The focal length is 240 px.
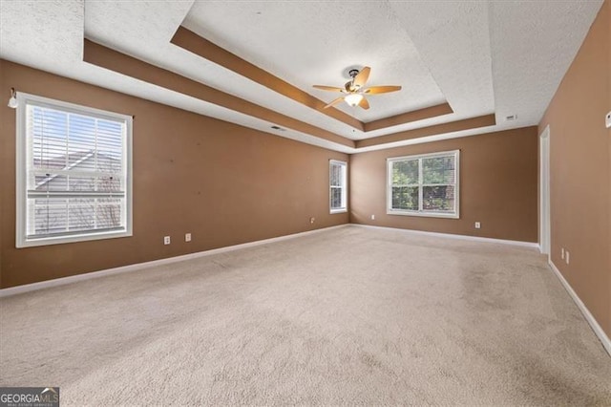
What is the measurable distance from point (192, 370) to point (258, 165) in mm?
3854

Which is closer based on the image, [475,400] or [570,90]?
[475,400]

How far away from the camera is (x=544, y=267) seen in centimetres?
323

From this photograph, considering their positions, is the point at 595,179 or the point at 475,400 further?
the point at 595,179

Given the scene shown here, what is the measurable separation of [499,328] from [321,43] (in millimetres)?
3169

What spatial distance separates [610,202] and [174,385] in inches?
116

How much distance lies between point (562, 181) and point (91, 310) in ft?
16.5

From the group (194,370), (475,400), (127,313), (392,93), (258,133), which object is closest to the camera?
(475,400)

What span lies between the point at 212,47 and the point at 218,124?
1613mm

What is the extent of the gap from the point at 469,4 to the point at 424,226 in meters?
4.93

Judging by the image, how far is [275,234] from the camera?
17.1ft

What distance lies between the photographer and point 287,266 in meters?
3.44

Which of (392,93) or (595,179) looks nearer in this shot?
(595,179)

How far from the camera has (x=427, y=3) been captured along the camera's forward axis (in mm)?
1768

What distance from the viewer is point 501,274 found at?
301 centimetres

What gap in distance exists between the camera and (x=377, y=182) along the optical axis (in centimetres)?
671

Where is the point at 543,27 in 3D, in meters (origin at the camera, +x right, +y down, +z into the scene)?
(1.87, -1.38, 1.85)

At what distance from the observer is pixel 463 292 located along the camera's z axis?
246cm

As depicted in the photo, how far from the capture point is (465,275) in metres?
2.98

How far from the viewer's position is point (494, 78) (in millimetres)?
2695

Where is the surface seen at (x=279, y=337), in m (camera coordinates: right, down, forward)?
(-0.19, 0.98, 1.73)

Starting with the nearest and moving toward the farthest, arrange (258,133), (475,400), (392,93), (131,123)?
1. (475,400)
2. (131,123)
3. (392,93)
4. (258,133)

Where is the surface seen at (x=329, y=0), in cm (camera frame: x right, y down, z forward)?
(21, -177, 206)
